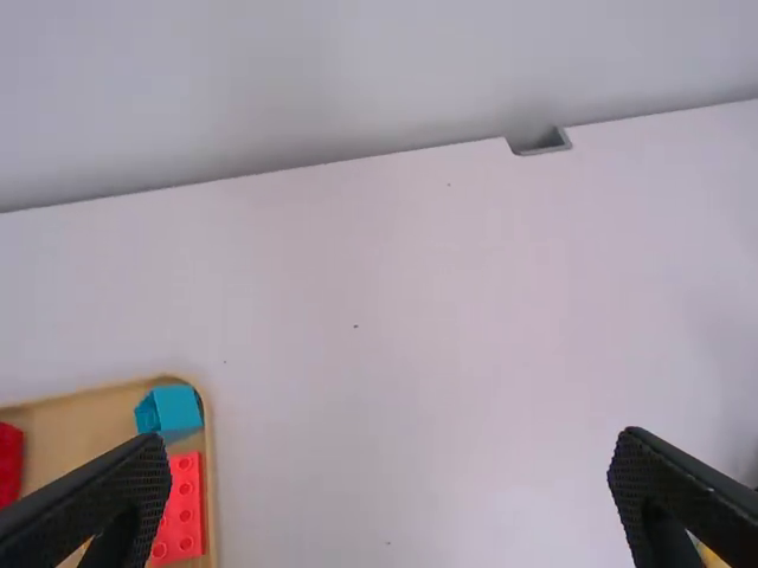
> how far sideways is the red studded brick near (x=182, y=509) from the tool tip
Roughly 13.3 cm to the left.
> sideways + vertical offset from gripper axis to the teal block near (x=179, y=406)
Move the gripper 14.5 cm to the left and 14.0 cm down.
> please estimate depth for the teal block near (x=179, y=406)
31.7 cm from the camera.
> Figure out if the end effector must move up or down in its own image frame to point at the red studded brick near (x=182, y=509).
Looks like down.
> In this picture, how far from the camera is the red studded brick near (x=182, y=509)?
I'd say 29.4 cm.
